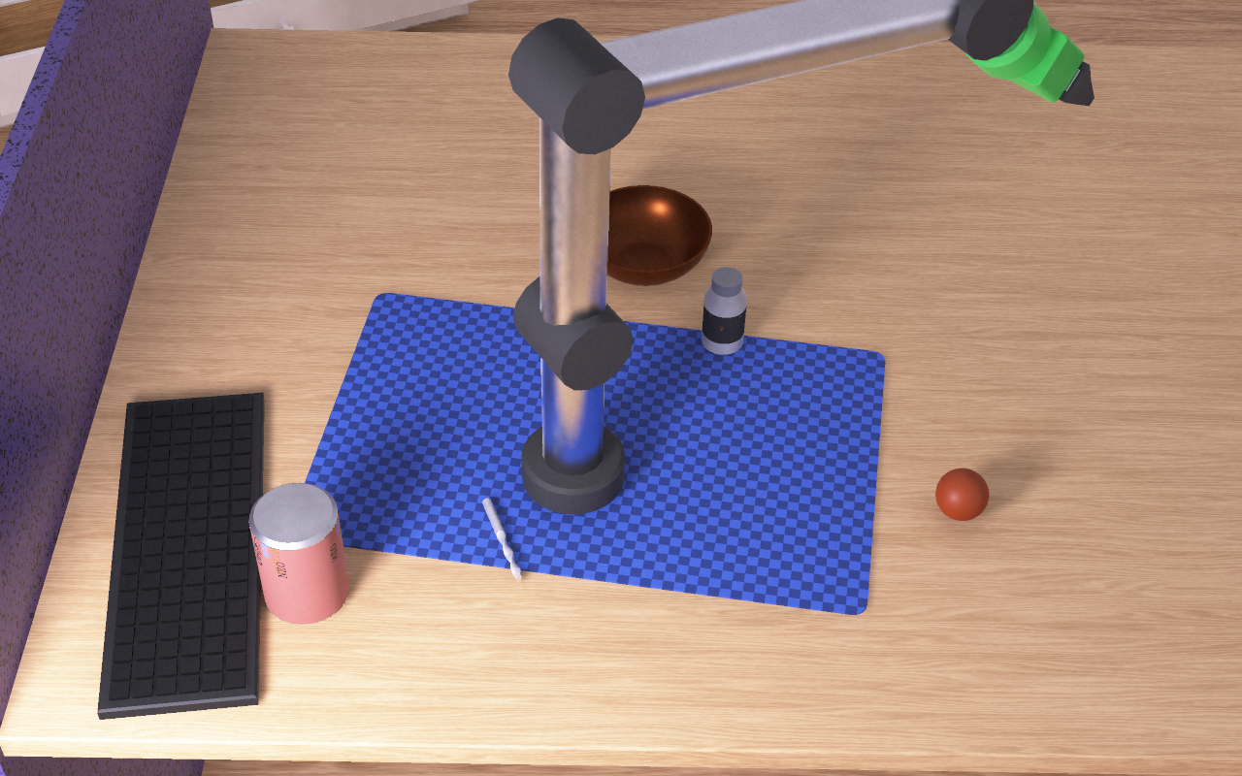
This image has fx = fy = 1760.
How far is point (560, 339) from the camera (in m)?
1.48
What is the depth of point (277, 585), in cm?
149.4
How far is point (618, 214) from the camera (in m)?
1.89
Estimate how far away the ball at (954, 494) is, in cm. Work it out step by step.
True size ≈ 4.7 cm
Edges: (935, 494), (988, 494)
Size in the image = 988 − 935 = 53 px
Distance = focal length × true size ÷ size in the image = 1760 × 4.7 ÷ 53 = 156.1 cm
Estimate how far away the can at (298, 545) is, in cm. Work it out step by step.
True size ≈ 12.5 cm
Edges: (288, 484), (311, 623)
Size in the image = √((311 − 288)² + (623 − 484)²) = 141 px
Distance = focal length × true size ÷ size in the image = 1760 × 12.5 ÷ 141 = 156.0 cm
